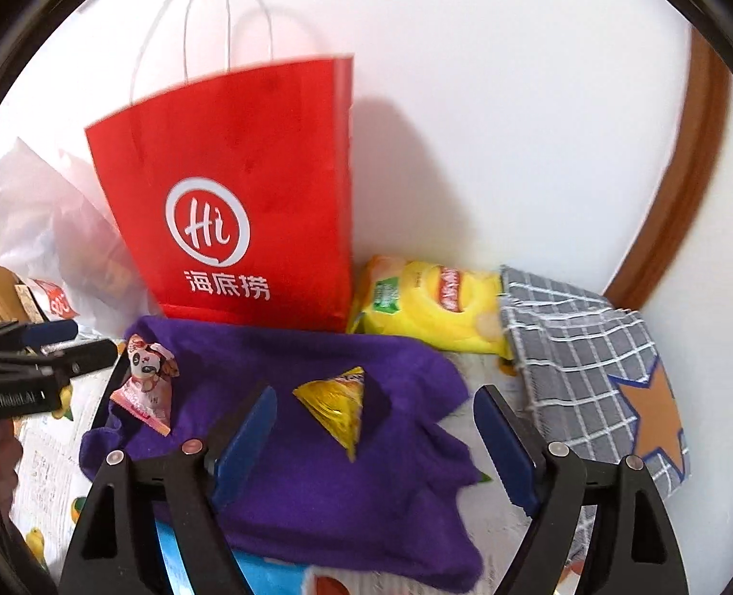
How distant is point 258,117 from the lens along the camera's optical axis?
0.147m

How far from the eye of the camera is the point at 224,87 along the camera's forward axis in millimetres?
131

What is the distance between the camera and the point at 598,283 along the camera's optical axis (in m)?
0.390

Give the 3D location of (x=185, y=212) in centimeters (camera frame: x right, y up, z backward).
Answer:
(-14.5, 6.9, -19.8)

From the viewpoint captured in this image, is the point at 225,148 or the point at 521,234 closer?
the point at 225,148

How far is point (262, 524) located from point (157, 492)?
0.184 metres

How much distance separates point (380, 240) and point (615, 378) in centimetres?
35.1

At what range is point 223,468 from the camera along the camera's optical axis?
62mm

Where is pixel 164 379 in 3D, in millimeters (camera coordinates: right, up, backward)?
(-201, -79, -235)

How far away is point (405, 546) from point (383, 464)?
0.251 feet

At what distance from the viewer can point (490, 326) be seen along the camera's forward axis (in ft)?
0.990

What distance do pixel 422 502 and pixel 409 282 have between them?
218mm

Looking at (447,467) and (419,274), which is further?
(419,274)

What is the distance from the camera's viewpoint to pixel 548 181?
0.285m

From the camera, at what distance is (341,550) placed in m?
0.156

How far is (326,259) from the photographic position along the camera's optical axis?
0.733 ft

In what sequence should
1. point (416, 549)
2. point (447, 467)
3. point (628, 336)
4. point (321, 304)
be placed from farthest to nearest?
point (628, 336) → point (321, 304) → point (447, 467) → point (416, 549)

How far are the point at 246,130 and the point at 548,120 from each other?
0.972 ft

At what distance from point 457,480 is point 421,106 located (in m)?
0.332

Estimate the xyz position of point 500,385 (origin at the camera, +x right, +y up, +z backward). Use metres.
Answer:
(0.142, -0.093, -0.282)

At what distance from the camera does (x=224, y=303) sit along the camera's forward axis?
10.64 inches

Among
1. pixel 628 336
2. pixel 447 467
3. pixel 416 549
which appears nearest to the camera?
pixel 416 549

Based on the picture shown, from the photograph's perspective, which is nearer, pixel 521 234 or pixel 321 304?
pixel 321 304
